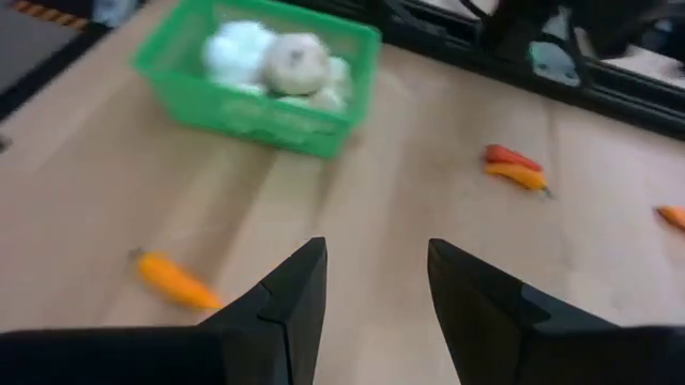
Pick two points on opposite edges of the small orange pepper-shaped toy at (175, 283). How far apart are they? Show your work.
Real size ≈ 1.7 cm
Edges: (166, 296), (184, 272)
Size in pixels = √((184 − 166)² + (296 − 272)²) = 30 px
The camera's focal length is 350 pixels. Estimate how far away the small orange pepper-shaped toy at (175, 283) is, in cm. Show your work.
Depth = focal length × real size / size in pixels = 350 × 1.7 / 30 = 19.8 cm
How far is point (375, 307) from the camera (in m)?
0.217
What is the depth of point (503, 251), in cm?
25.9
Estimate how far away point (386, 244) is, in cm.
24.3
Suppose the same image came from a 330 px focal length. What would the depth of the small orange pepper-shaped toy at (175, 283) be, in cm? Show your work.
Depth = focal length × real size / size in pixels = 330 × 1.7 / 30 = 18.7 cm
